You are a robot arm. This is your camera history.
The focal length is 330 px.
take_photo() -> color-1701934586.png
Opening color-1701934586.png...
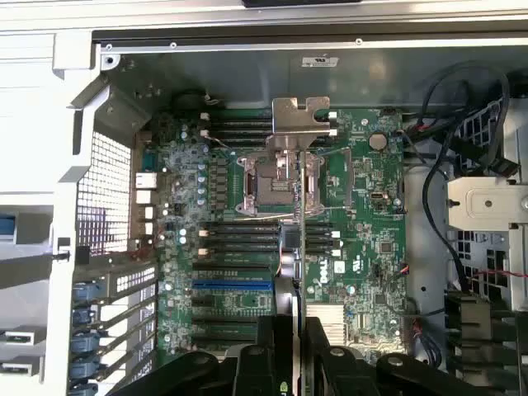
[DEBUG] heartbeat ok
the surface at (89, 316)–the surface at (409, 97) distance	14.7 in
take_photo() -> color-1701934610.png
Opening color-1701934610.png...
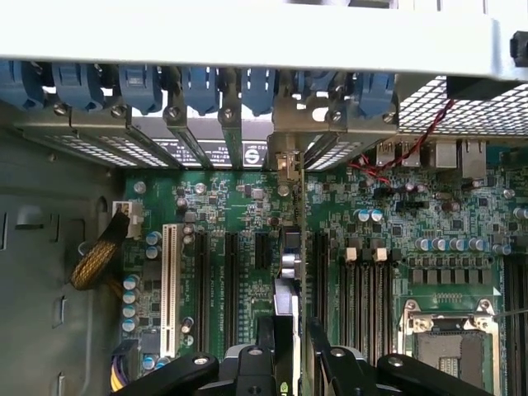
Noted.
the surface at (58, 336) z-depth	6.3 in
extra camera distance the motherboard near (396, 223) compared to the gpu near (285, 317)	4.4 in
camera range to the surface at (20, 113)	4.5 in
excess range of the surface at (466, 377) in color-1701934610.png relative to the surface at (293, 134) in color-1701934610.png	4.0 in
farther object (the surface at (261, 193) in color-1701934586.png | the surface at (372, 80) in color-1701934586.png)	the surface at (261, 193) in color-1701934586.png
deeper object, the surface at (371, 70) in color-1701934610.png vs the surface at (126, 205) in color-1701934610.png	the surface at (126, 205) in color-1701934610.png
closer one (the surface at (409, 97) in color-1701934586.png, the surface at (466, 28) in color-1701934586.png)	the surface at (466, 28) in color-1701934586.png
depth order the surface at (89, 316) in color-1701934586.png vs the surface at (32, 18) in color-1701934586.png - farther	the surface at (32, 18) in color-1701934586.png
